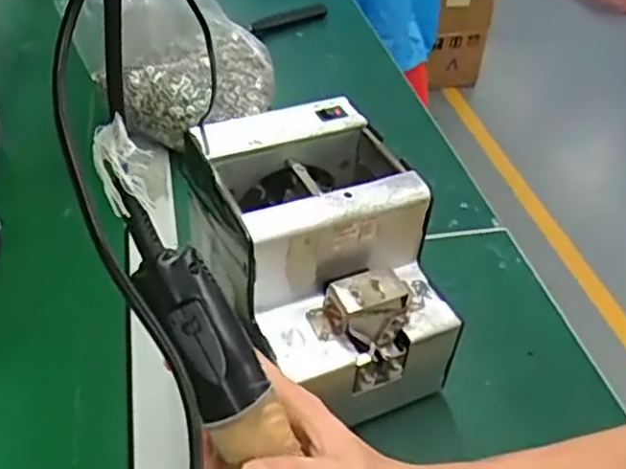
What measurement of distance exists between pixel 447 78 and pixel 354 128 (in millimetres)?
1851

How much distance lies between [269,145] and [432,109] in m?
1.733

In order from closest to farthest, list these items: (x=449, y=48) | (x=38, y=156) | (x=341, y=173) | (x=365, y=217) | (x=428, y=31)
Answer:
(x=365, y=217), (x=341, y=173), (x=38, y=156), (x=428, y=31), (x=449, y=48)

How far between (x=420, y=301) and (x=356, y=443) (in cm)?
10.9

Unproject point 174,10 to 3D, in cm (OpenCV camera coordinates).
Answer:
(-13.3, -21.6, 64.4)

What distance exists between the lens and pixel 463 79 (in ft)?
7.414

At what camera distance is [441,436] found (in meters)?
0.472

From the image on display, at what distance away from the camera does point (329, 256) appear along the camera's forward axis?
1.394 ft

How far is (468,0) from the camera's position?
6.837ft

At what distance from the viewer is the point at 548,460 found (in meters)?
0.394

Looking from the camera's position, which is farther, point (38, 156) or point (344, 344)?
point (38, 156)

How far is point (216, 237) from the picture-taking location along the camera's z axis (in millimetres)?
441

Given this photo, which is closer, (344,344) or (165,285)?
(165,285)

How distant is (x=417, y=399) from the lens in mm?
477

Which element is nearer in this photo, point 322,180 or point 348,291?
point 348,291

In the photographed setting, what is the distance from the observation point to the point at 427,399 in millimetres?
480

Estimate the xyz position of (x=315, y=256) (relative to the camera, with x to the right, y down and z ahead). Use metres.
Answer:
(0.002, 0.013, 0.418)

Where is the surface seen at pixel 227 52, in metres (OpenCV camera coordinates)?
(-0.087, -0.186, 0.683)

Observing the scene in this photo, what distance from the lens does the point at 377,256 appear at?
1.439ft

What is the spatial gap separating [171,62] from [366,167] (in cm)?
28.3

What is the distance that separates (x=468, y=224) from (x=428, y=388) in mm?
202

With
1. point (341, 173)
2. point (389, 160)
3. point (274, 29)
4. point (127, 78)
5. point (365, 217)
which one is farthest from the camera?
point (274, 29)

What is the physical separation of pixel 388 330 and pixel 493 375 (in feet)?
0.413
